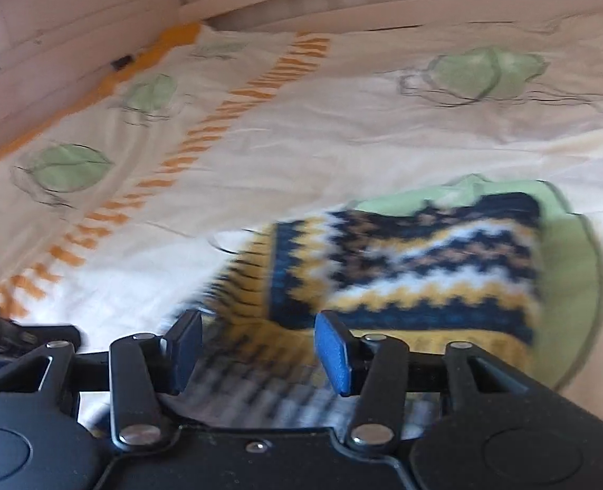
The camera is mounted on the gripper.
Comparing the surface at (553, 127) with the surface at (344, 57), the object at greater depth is the surface at (344, 57).
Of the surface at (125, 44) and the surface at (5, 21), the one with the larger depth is the surface at (125, 44).
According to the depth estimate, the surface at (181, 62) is 85 cm from the camera.
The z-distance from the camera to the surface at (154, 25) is 106 cm.
